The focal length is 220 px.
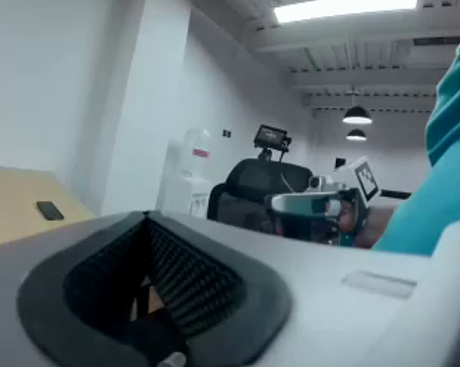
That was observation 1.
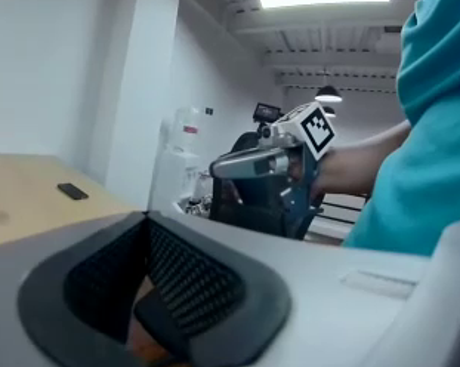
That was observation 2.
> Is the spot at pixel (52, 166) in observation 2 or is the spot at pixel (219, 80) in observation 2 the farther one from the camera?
The spot at pixel (219, 80) in observation 2 is the more distant one.
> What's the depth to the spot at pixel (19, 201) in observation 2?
Approximately 0.56 m.
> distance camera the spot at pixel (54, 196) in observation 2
Its depth is about 0.70 m.
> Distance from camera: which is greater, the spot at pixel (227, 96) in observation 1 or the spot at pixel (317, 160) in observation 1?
I'd go with the spot at pixel (317, 160) in observation 1.
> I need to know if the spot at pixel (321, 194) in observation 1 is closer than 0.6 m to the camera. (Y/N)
Y
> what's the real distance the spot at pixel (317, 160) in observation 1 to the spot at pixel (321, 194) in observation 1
roughly 5.83 m
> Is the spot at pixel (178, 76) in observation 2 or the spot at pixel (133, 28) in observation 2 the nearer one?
the spot at pixel (133, 28) in observation 2
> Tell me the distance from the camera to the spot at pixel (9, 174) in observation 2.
Somewhere near 0.69 m.
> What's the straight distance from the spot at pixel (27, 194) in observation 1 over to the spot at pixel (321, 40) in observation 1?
Somewhere around 3.37 m.
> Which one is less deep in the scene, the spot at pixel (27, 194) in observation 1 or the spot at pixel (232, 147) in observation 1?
Pretty sure it's the spot at pixel (27, 194) in observation 1.
